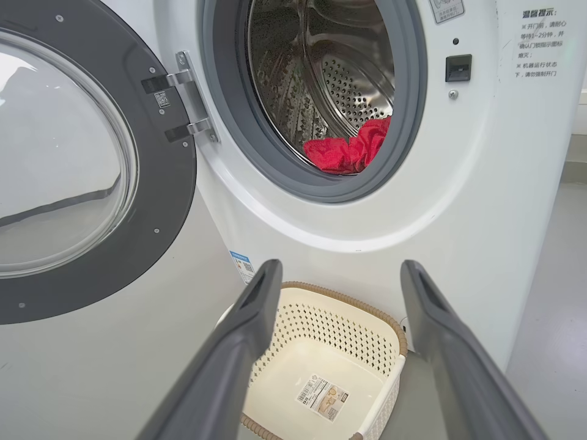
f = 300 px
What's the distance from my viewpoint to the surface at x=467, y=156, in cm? It's 30.0 cm away.
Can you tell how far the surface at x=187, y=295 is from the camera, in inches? It's roughly 36.0 in from the lens.
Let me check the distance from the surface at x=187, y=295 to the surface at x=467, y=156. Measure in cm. Estimated: 84.0 cm.
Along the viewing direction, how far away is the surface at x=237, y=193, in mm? I'd say 607 mm.
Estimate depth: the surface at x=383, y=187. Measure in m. Approximately 0.400 m.
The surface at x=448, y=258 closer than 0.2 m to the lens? nope
